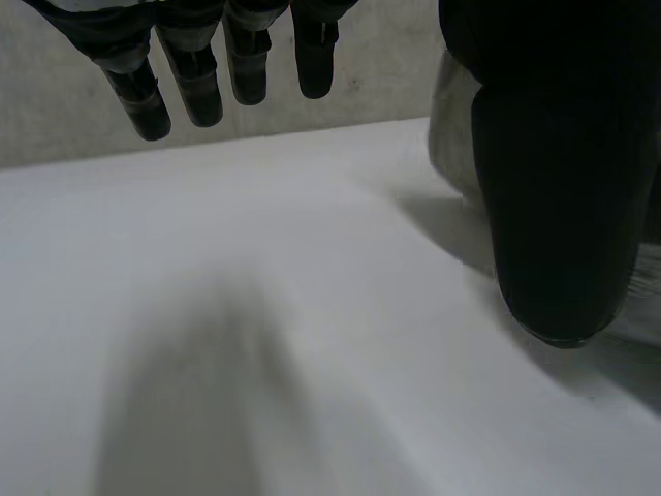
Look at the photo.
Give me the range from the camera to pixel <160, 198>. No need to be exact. 50 centimetres
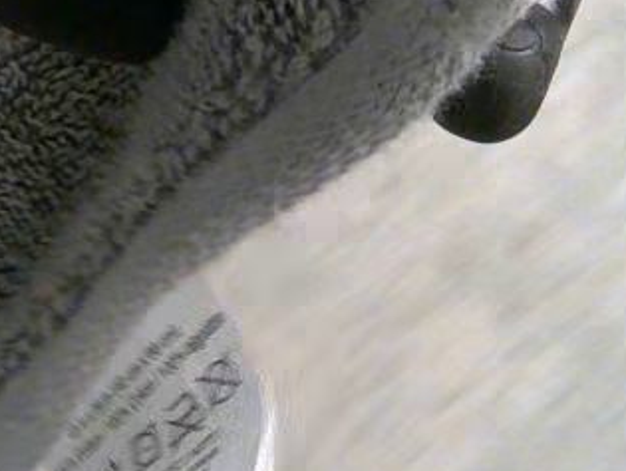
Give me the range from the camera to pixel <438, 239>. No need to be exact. 55 centimetres
